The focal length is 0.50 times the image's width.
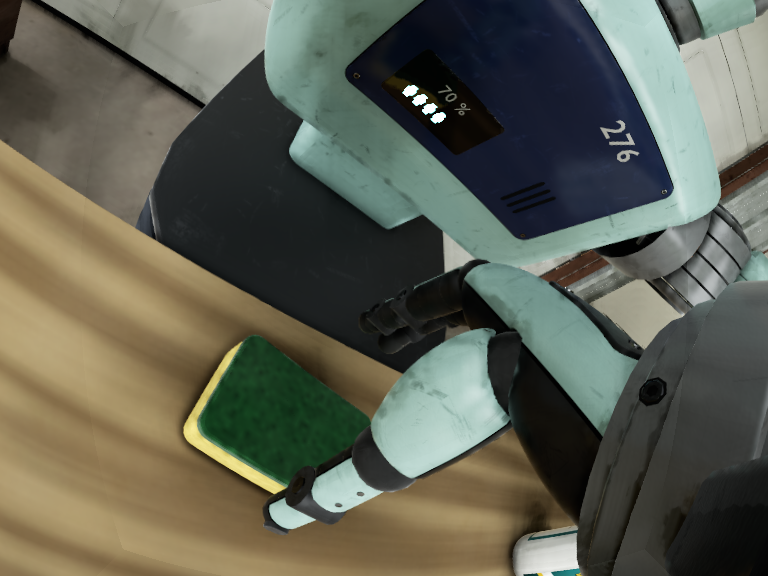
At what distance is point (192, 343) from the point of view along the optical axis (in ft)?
0.659

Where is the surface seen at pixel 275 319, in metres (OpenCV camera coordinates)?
(-0.073, 0.021, 0.253)

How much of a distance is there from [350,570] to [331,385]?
5.03 inches

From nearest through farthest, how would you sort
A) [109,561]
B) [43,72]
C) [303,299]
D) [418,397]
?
[418,397] < [109,561] < [303,299] < [43,72]

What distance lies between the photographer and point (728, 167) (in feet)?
4.455

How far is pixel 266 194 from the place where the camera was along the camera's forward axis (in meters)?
0.301

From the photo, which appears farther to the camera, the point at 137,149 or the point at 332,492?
the point at 137,149

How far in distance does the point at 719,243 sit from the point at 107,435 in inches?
17.40

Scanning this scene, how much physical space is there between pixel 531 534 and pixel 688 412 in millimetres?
396

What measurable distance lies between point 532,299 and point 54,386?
0.201 metres

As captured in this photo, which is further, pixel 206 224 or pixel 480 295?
pixel 206 224

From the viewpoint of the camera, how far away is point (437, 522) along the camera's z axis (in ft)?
0.874

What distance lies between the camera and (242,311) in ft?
0.775

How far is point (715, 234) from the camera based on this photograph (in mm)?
240

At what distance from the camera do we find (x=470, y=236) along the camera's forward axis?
310 mm

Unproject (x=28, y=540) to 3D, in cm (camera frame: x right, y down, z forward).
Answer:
(-15.3, 10.9, 8.9)

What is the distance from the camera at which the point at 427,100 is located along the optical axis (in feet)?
0.666

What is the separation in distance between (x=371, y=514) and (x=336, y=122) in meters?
0.263

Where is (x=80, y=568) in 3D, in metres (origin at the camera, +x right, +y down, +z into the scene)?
(-0.134, 0.124, 0.100)

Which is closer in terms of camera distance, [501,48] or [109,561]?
[109,561]

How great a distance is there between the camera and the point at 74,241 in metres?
0.167

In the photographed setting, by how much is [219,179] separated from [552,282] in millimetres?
260

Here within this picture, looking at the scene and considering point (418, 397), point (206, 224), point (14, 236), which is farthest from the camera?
point (206, 224)
